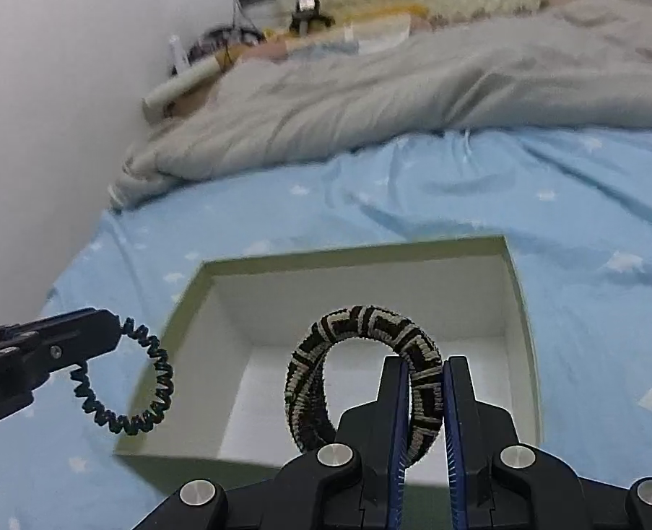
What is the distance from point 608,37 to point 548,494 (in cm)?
108.8

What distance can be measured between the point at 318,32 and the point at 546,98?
1086 millimetres

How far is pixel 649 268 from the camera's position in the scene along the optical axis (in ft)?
1.057

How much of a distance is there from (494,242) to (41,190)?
1.226m

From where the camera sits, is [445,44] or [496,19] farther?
[496,19]

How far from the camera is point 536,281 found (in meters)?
0.373

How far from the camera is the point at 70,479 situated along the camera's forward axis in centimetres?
34.8

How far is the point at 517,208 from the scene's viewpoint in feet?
1.508

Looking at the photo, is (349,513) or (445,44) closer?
(349,513)

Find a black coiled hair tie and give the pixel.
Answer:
(146, 388)

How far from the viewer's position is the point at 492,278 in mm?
301

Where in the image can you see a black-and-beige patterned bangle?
(352, 352)

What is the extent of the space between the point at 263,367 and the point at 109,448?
181mm

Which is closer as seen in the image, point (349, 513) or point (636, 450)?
point (349, 513)

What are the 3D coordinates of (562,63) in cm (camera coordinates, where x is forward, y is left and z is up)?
(62.3, -39.0, 35.1)

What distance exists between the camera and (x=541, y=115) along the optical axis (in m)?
0.572

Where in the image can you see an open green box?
(516, 312)

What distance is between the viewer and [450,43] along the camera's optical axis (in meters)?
0.953

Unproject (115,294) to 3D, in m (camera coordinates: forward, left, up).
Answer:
(0.570, 0.297, -0.042)

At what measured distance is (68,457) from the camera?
370 millimetres
